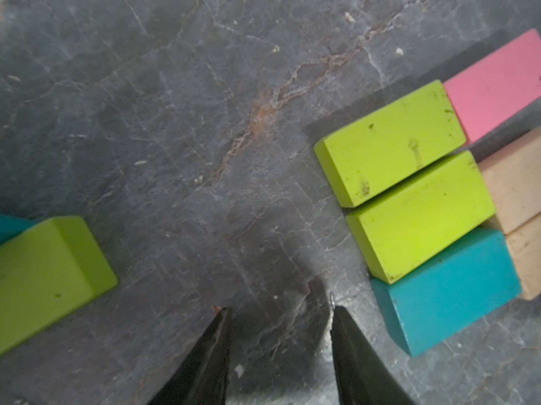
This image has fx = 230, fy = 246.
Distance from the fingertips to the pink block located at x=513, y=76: 6 inches.
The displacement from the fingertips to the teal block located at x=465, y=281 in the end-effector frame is 3 inches to the right, 1 inch up and 0 inches forward.
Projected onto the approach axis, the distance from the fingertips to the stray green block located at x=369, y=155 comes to 1 inch.
